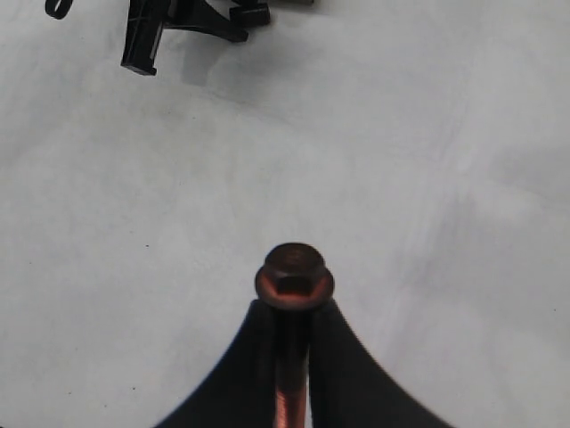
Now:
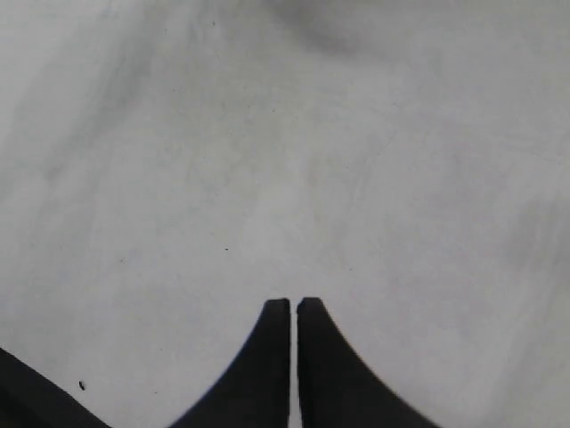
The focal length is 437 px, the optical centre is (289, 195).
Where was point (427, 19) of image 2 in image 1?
[327, 53]
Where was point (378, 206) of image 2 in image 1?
[290, 203]
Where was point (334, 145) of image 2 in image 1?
[252, 152]
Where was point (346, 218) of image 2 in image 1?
[263, 214]
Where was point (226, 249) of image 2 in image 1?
[149, 246]
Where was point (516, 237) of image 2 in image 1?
[397, 226]
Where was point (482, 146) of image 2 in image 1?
[371, 155]
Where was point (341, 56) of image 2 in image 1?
[257, 77]
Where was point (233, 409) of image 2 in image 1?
on the gripper
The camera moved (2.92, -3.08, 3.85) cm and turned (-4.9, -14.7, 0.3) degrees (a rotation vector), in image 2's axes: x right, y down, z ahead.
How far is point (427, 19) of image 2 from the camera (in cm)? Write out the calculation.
In image 1: (327, 53)
Lens distortion: small
Without the rotation = (327, 53) rotated by (4.9, 14.7, -0.3) degrees = (448, 0)
Parallax in x = 448 - 427 = 21 px
Pixels from centre = 448 - 289 = 159 px
Depth = (focal length × move right - pixels from centre × move ahead) / parallax = (437 × 2.92 - 159 × 3.85) / 21 = (1276.04 - 612.15) / 21 = 663.89 / 21 = 31.6 cm
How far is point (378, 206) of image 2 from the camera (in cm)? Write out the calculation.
In image 1: (290, 203)
Lens distortion: small
Without the rotation = (290, 203) rotated by (4.9, 14.7, -0.3) degrees = (405, 165)
Parallax in y = 165 - 206 = -41 px
Pixels from centre = 165 - 195 = -30 px
Depth = (focal length × move down - pixels from centre × move ahead) / parallax = (437 × (-3.08) - (-30) × 3.85) / (-41) = (-1345.96 - (-115.5)) / (-41) = -1230.46 / (-41) = 30.0 cm
